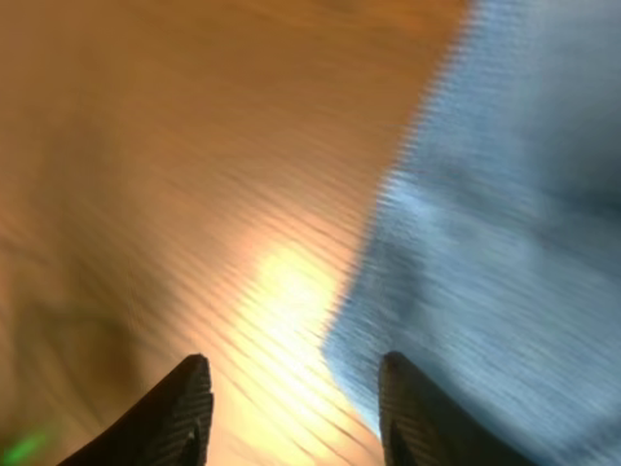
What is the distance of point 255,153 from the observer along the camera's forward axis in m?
0.18

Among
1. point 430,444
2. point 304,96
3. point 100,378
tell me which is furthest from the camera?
point 100,378

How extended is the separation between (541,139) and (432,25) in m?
0.05

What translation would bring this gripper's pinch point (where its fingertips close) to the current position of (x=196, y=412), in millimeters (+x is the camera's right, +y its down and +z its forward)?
(-19, 3, -9)

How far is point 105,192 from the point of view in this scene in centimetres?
21.7

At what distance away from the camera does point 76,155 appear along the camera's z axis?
22.1 centimetres

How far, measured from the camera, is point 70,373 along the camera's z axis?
0.25 m

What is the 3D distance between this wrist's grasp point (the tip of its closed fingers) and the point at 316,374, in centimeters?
9.5

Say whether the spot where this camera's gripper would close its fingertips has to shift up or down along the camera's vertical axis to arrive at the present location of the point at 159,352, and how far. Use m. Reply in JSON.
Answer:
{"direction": "down", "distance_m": 0.029}

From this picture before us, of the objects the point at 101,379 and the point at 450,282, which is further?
the point at 101,379

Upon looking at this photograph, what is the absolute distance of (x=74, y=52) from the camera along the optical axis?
21.2cm

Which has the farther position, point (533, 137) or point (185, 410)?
point (533, 137)

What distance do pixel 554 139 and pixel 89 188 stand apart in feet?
0.70

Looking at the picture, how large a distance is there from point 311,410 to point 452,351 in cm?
6.9

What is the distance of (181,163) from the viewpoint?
0.20 metres

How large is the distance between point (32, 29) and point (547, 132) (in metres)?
0.26

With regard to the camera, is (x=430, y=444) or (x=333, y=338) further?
(x=333, y=338)

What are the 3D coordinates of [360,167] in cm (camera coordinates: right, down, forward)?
(1.9, -2.6, 16.6)

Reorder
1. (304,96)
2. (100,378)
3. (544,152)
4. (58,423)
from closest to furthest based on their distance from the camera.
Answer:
(544,152)
(304,96)
(100,378)
(58,423)

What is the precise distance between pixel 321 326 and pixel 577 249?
98 millimetres

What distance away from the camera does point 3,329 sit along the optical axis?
266mm

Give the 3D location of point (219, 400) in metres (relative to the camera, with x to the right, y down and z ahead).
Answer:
(-0.046, 0.083, 0.207)

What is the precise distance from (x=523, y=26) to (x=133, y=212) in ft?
0.61

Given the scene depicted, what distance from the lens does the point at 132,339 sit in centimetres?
22.4

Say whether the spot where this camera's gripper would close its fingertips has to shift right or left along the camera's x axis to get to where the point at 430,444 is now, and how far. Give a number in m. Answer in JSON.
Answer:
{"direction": "right", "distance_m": 0.022}

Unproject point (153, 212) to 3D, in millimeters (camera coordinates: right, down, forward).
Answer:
(-79, -10, 206)

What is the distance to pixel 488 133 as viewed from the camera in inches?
5.82
